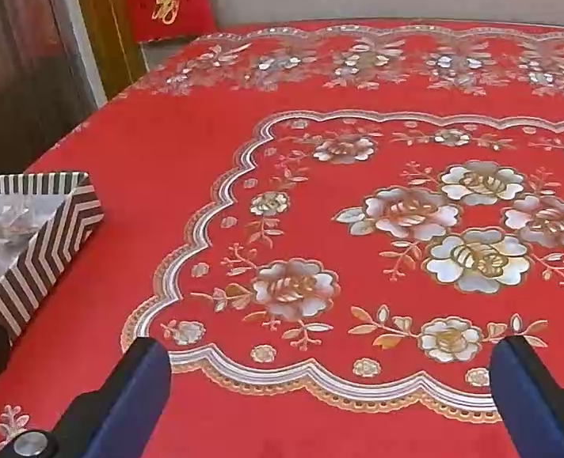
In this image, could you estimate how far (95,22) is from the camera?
71.4 cm

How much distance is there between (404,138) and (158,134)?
0.22 metres

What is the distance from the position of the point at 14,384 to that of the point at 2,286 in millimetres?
55

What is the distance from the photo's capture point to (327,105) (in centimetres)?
43.2

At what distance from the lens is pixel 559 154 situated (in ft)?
1.05

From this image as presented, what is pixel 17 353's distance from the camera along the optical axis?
0.825 ft

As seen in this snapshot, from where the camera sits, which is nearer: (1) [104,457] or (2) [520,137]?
(1) [104,457]

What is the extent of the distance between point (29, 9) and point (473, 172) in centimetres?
67.2

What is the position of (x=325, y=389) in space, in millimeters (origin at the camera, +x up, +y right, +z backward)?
(-72, 18, -210)

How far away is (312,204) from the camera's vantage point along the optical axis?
31.9cm

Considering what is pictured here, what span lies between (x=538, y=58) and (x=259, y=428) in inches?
19.36

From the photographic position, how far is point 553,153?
325 mm

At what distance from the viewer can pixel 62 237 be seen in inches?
11.69

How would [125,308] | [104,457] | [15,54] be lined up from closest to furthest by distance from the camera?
[104,457] < [125,308] < [15,54]

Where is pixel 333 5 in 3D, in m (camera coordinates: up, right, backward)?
(0.328, 0.070, -0.660)

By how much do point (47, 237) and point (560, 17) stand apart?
67.0 centimetres

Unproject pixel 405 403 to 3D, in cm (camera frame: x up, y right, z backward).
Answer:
(-7.6, 5.2, -19.7)

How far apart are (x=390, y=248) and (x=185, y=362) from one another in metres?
0.13

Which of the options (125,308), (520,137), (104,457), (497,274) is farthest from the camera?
(520,137)

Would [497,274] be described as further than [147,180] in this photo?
No

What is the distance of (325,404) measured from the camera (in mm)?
204

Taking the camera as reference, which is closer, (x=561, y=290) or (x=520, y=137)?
(x=561, y=290)

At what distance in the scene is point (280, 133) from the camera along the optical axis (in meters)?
0.41
